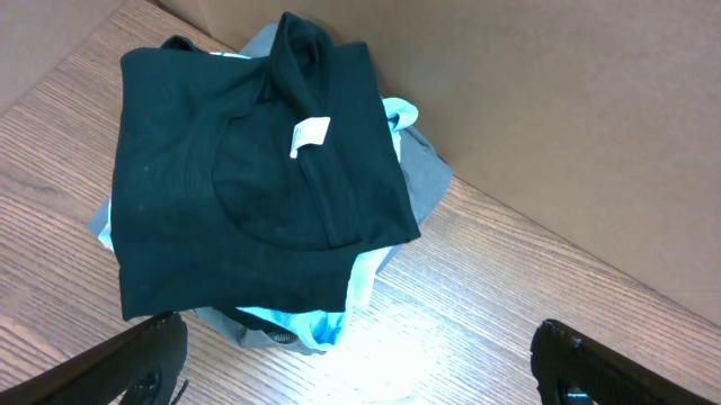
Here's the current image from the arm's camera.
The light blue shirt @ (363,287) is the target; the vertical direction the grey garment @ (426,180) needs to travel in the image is down.
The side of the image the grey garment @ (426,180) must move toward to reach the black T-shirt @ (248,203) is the left.
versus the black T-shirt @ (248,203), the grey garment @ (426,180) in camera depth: farther
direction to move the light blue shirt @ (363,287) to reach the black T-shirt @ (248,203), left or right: left
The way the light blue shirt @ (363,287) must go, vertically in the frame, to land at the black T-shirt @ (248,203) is up.
